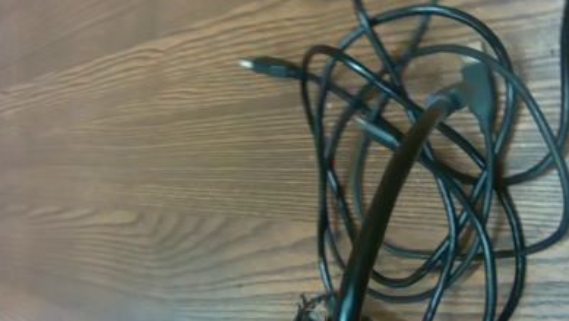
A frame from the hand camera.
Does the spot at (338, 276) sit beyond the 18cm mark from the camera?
Yes.

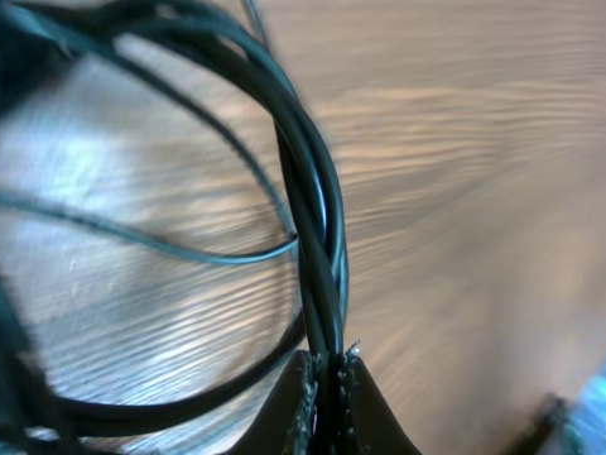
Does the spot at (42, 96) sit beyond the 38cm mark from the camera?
No.

